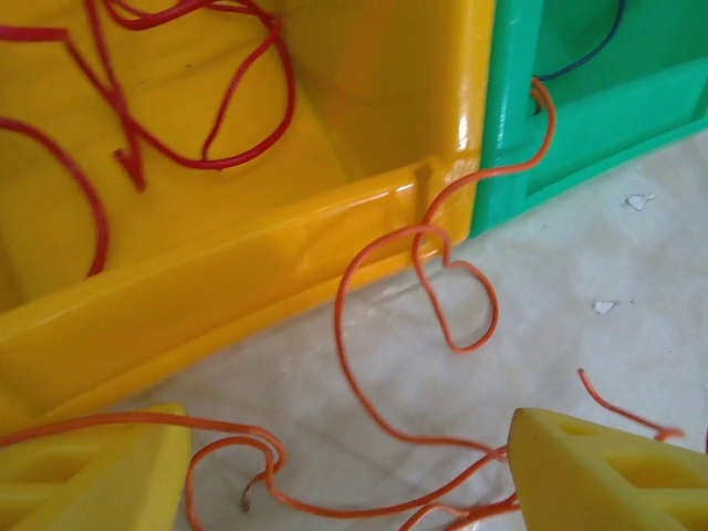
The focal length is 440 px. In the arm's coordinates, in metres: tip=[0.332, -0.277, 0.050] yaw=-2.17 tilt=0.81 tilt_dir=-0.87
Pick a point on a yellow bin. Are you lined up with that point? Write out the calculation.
Yellow bin: pixel (277, 243)
Going straight down, the gripper lands at: (318, 424)
Gap right in the image ≈ -0.020 m
Gap up in the image ≈ 0.036 m
Image right, in the arm's axes = (cos(yaw), sin(yaw)) = (cos(-2.17), sin(-2.17)) = (-0.564, -0.826)
Image up, in the arm's axes = (-sin(yaw), cos(yaw)) = (0.826, -0.564)
Move = gap right × image right + gap up × image up = -0.020 × (-0.564, -0.826) + 0.036 × (0.826, -0.564) = (0.041, -0.004) m
Goal = tip + move = (0.332, -0.277) + (0.041, -0.004) = (0.373, -0.281) m
Distance to move = √(0.041² + (-0.004)²) = 0.041 m
Lined up (within 0.02 m)? 0.041 ≥ 0.02, so no
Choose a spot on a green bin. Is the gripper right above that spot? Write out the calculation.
Green bin: pixel (575, 100)
Going straight down, the gripper lands at: (318, 424)
Gap right in the image ≈ 0.060 m
Gap up in the image ≈ 0.086 m
Image right, in the arm's axes = (cos(yaw), sin(yaw)) = (cos(-2.17), sin(-2.17)) = (-0.564, -0.826)
Image up, in the arm's axes = (-sin(yaw), cos(yaw)) = (0.826, -0.564)
Move = gap right × image right + gap up × image up = 0.060 × (-0.564, -0.826) + 0.086 × (0.826, -0.564) = (0.037, -0.098) m
Goal = tip + move = (0.332, -0.277) + (0.037, -0.098) = (0.369, -0.375) m
Distance to move = √(0.037² + (-0.098)²) = 0.105 m
Lined up (within 0.02 m)? 0.105 ≥ 0.02, so no
